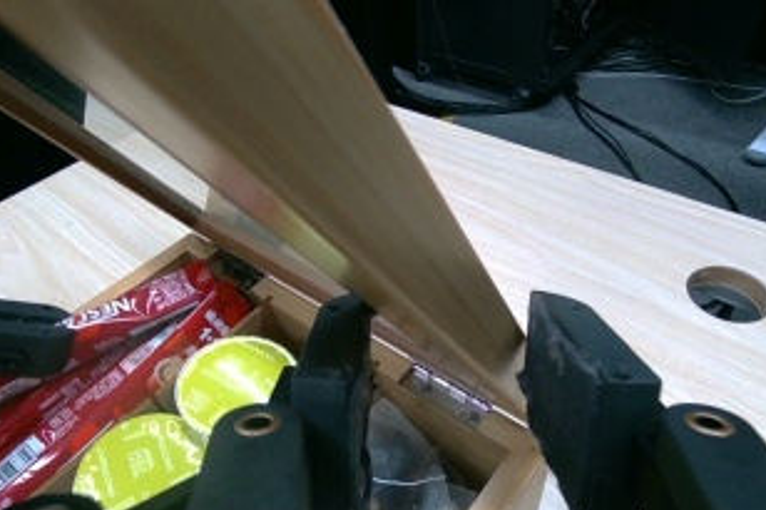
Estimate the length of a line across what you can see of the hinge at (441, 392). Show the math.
Physical size ~ 3.6 cm
Opposite edges: (408, 372), (483, 417)
Size in pixels = sqrt((483 - 408)**2 + (417 - 372)**2) = 87 px
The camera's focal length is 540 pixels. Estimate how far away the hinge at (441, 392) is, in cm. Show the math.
Distance from the camera = focal length * physical size / size in pixels = 540 * 3.6 / 87 = 22.3 cm
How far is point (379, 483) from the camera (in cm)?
20.0
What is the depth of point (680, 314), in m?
0.334
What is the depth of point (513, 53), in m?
1.662
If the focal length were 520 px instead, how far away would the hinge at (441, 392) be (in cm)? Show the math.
Distance from the camera = focal length * physical size / size in pixels = 520 * 3.6 / 87 = 21.5 cm
